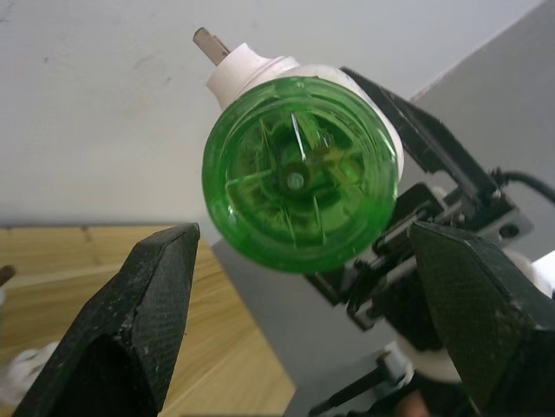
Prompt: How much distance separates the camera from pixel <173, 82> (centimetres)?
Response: 25.6 cm

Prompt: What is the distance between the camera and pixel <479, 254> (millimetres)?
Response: 72 mm

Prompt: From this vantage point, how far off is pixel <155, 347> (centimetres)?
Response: 6.8 cm

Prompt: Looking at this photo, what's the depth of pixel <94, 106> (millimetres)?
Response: 233 mm

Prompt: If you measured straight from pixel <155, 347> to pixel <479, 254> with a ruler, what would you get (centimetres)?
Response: 7.0 cm

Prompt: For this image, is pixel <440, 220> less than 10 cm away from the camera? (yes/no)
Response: no

